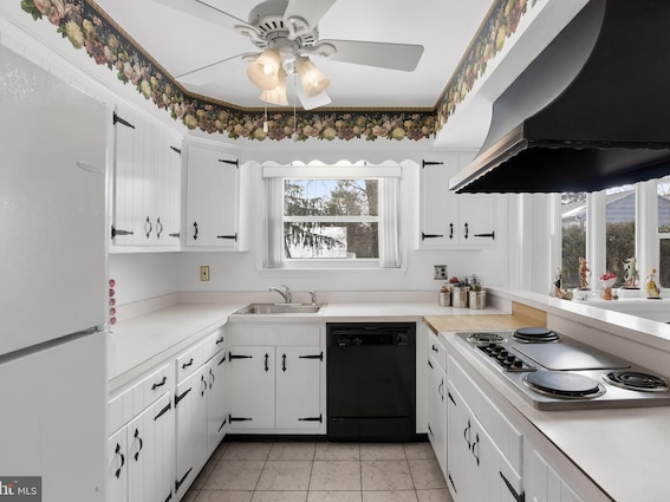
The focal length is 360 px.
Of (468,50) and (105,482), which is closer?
(105,482)

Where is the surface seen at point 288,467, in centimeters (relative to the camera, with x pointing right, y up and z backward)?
(-29, -137, -229)

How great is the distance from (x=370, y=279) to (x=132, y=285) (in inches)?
73.2

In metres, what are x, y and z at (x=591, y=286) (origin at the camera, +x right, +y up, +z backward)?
(2.27, -0.31, -3.19)

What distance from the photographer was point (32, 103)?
763 millimetres

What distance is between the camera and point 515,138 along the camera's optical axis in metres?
1.08

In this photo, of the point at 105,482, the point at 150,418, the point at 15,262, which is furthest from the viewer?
the point at 150,418

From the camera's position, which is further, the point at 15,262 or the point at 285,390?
the point at 285,390

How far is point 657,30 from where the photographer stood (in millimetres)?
1076

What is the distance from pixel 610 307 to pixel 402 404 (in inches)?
75.8

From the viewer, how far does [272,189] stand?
3280 mm

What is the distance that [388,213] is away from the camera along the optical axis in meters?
3.28

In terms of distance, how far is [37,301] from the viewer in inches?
30.6

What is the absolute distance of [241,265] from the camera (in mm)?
3216

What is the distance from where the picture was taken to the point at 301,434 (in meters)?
2.55

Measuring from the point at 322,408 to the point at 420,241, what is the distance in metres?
1.49

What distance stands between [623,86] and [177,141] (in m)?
2.59

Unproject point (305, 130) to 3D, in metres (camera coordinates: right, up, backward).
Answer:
(-0.25, 1.02, -3.07)

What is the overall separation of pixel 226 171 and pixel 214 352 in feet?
4.64

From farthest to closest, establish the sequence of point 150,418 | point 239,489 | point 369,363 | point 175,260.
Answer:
point 175,260, point 369,363, point 239,489, point 150,418

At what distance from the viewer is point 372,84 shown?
2621 millimetres

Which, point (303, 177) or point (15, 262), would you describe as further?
point (303, 177)

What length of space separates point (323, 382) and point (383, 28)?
7.36 ft
